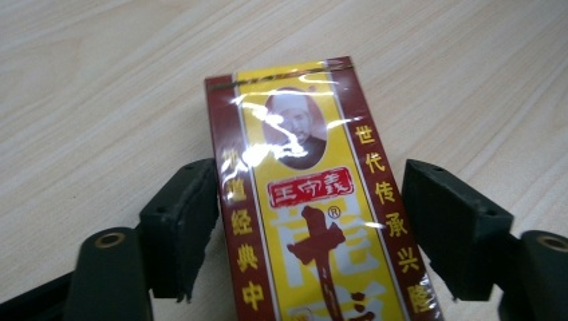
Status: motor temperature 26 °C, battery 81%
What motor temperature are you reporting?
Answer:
26 °C
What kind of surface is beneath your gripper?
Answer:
It is a pale surface with a wood-grain look.
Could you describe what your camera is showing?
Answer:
A shiny yellow and maroon packet with Chinese writing and an oval portrait is between two black gripper fingers, above a light wood-grain surface.
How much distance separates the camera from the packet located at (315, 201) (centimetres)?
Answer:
9.6 cm
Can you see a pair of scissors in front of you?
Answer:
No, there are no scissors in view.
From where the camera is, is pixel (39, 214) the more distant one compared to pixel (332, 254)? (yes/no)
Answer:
yes
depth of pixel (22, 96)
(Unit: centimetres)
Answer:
13.4 cm
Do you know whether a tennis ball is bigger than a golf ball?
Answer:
Yes, a tennis ball is bigger than a golf ball.
